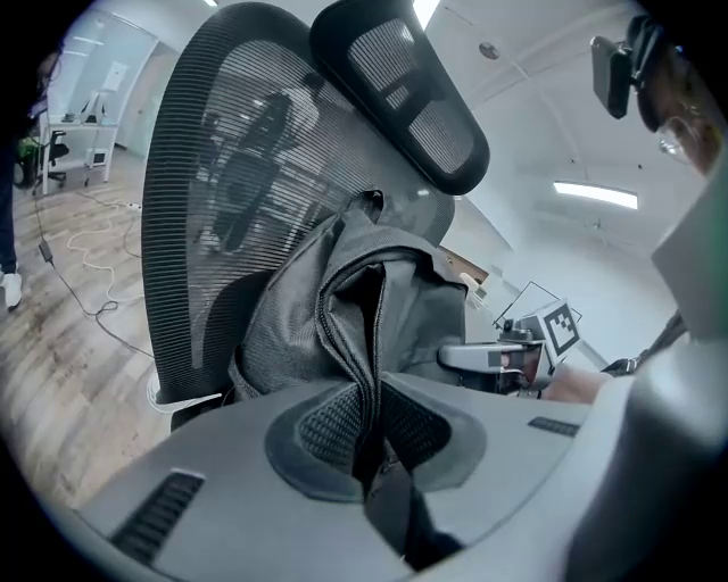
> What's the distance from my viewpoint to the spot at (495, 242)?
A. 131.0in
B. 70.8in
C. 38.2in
A
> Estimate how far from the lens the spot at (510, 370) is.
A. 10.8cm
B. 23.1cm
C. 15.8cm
C
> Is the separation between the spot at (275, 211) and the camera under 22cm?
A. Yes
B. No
A
